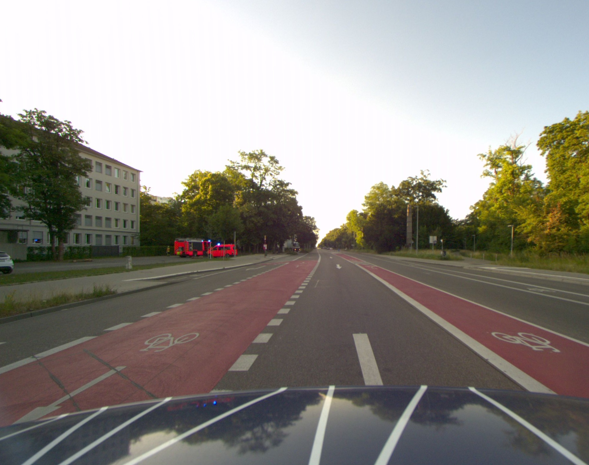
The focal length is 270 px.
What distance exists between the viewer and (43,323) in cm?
749

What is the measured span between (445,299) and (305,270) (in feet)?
39.1

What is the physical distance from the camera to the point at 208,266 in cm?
2427

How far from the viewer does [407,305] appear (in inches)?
287

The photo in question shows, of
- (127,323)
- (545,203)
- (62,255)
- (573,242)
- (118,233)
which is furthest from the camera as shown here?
(118,233)

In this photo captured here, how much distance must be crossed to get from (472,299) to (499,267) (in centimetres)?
1711

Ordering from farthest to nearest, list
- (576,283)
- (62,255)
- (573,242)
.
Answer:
(62,255) → (573,242) → (576,283)

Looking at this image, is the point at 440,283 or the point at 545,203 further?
the point at 545,203

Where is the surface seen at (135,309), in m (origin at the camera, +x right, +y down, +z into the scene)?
(-4.62, 2.30, 8.71)

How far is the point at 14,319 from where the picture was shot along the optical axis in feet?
24.6

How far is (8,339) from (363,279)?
1170 cm

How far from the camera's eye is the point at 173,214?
73556 millimetres

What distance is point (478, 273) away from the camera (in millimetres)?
17383

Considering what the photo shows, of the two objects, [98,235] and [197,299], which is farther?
[98,235]

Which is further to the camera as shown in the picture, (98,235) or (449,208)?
(449,208)

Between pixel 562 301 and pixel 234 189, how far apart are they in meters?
61.0

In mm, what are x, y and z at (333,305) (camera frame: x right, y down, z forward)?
(1162, 2114, 7681)

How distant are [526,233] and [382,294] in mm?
33391

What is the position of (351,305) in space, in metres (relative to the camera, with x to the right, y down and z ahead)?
(1.70, 2.11, 7.61)

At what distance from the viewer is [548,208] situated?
2760 cm

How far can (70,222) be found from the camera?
3468cm

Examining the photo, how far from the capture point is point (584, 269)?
15.4 metres

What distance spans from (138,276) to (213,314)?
11.9 metres
